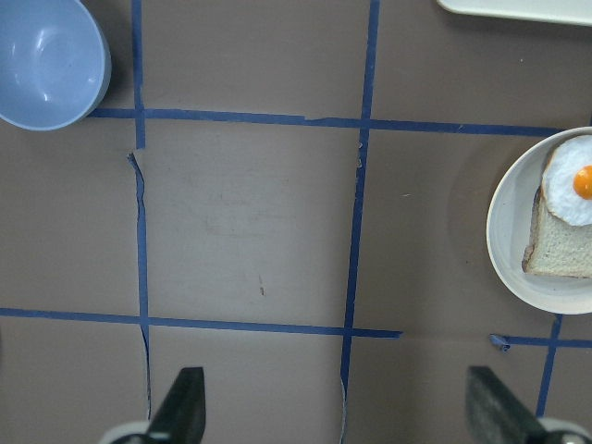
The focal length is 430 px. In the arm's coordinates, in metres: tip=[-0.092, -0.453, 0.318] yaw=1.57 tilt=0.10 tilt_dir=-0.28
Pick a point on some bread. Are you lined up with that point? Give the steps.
Bread: at (558, 250)
Going straight down, the gripper lands at: (317, 216)
Gap right in the image ~ 0.259 m
Gap up in the image ~ -0.035 m
Image right, in the arm's axes = (cos(yaw), sin(yaw)) = (cos(1.57), sin(1.57)) = (0.001, 1.000)
Image up, in the arm's axes = (-sin(yaw), cos(yaw)) = (-1.000, 0.001)
Move = gap right * image right + gap up * image up = 0.259 * (0.001, 1.000) + (-0.035) * (-1.000, 0.001) = (0.035, 0.259) m
Target = tip + move = (-0.092, -0.453) + (0.035, 0.259) = (-0.057, -0.194) m
Distance to move = sqrt(0.035**2 + 0.259**2) = 0.261 m
Lined up (within 0.02 m)? 0.261 >= 0.02, so no
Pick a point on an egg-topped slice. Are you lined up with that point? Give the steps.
Egg-topped slice: at (568, 171)
Going straight down, the gripper lands at: (317, 216)
Gap right in the image ~ 0.255 m
Gap up in the image ~ 0.050 m
Image right, in the arm's axes = (cos(yaw), sin(yaw)) = (cos(1.57), sin(1.57)) = (0.001, 1.000)
Image up, in the arm's axes = (-sin(yaw), cos(yaw)) = (-1.000, 0.001)
Move = gap right * image right + gap up * image up = 0.255 * (0.001, 1.000) + 0.050 * (-1.000, 0.001) = (-0.050, 0.255) m
Target = tip + move = (-0.092, -0.453) + (-0.050, 0.255) = (-0.142, -0.198) m
Distance to move = sqrt((-0.050)**2 + 0.255**2) = 0.260 m
Lined up (within 0.02 m)? 0.260 >= 0.02, so no
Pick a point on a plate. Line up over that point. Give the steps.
Plate: at (556, 295)
Going straight down, the gripper lands at: (317, 216)
Gap right in the image ~ 0.269 m
Gap up in the image ~ -0.091 m
Image right, in the arm's axes = (cos(yaw), sin(yaw)) = (cos(1.57), sin(1.57)) = (0.001, 1.000)
Image up, in the arm's axes = (-sin(yaw), cos(yaw)) = (-1.000, 0.001)
Move = gap right * image right + gap up * image up = 0.269 * (0.001, 1.000) + (-0.091) * (-1.000, 0.001) = (0.091, 0.269) m
Target = tip + move = (-0.092, -0.453) + (0.091, 0.269) = (-0.001, -0.184) m
Distance to move = sqrt(0.091**2 + 0.269**2) = 0.284 m
Already lined up (within 0.02 m)? 0.284 >= 0.02, so no
